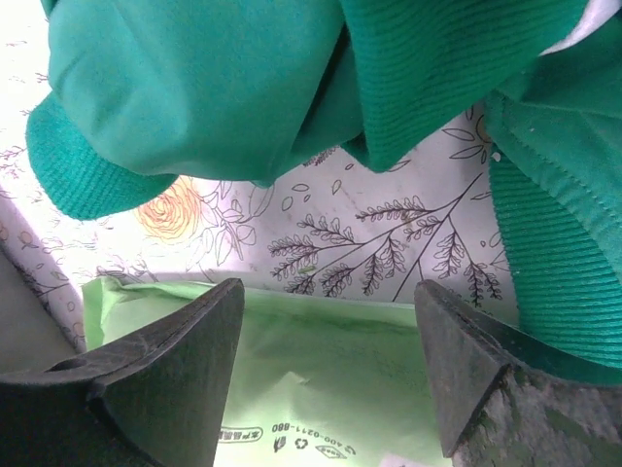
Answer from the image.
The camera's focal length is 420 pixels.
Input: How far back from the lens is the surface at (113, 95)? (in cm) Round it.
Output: ~9 cm
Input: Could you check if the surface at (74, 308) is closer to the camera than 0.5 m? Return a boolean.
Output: true
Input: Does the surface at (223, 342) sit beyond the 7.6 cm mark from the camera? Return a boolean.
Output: true
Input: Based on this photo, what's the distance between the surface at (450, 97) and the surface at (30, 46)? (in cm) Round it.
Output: ~19 cm
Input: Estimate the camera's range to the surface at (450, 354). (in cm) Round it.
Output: ~10 cm
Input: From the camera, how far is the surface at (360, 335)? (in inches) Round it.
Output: ~6 in
